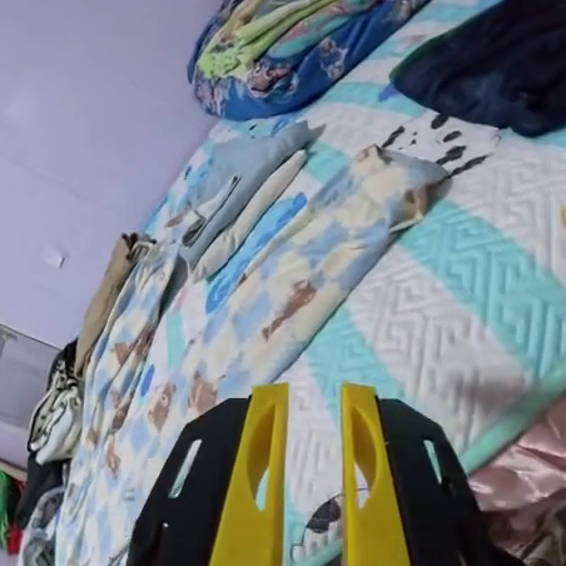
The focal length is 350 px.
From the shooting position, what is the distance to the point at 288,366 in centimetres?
32.2

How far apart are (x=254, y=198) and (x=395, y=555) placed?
0.594 metres

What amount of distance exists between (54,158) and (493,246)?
1.735 m

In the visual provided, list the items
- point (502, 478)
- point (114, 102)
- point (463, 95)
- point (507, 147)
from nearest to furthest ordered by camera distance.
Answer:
point (502, 478), point (507, 147), point (463, 95), point (114, 102)

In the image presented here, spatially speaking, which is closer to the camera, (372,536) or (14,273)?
(372,536)

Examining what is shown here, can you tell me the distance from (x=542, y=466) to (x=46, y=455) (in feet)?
3.856

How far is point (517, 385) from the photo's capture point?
184mm

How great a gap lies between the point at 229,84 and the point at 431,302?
0.978 m

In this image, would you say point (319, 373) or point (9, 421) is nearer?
point (319, 373)

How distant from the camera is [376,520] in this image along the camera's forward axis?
6.0cm

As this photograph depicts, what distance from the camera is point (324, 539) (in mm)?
214

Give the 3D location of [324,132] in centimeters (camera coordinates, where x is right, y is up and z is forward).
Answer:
(6.7, 26.7, 60.6)

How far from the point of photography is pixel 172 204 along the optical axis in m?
1.372

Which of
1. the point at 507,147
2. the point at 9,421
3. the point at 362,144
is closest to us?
the point at 507,147

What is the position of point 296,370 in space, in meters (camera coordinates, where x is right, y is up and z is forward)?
(0.011, -0.077, 0.310)

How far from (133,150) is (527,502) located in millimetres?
1717

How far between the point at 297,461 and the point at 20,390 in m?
2.411

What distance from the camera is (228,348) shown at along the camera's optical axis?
42.7 centimetres

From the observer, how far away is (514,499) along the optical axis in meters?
0.196

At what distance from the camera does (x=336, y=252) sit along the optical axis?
0.351m

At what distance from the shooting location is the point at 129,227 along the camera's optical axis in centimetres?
162.8

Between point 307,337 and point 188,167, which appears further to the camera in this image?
point 188,167

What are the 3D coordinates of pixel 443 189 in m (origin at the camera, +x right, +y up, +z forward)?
(0.138, 0.089, 0.296)
